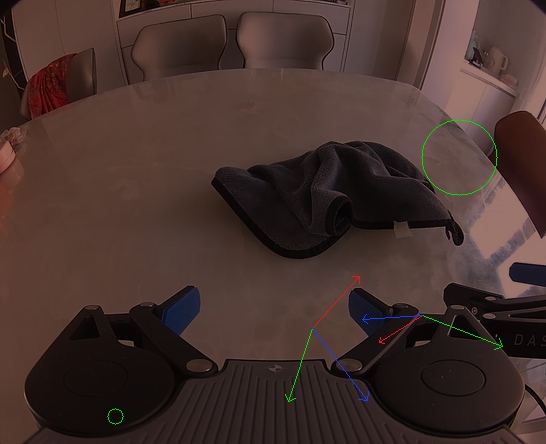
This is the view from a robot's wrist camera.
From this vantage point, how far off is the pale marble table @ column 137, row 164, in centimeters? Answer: About 34.6 cm.
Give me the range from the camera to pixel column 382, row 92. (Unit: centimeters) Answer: About 55.9 cm.
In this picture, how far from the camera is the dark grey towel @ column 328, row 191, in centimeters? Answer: About 24.1 cm.
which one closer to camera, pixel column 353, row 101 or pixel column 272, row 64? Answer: Pixel column 353, row 101.
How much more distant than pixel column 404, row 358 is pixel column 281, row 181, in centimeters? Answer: About 22.2 cm.
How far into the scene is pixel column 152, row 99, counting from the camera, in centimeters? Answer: About 48.5 cm.
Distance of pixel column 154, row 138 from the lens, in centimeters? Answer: About 38.6 cm.
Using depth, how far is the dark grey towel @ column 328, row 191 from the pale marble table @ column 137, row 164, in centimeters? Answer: About 29.0 cm.
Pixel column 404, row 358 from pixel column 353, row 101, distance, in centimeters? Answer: About 56.2 cm.
